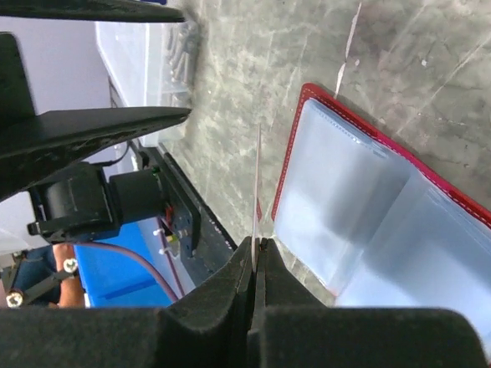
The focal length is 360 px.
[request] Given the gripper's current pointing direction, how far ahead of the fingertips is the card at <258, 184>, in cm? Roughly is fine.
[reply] 11 centimetres ahead.
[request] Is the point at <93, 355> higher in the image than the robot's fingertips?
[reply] No.
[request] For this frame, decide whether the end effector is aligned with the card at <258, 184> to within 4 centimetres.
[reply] no
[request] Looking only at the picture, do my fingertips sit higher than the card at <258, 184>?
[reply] No.
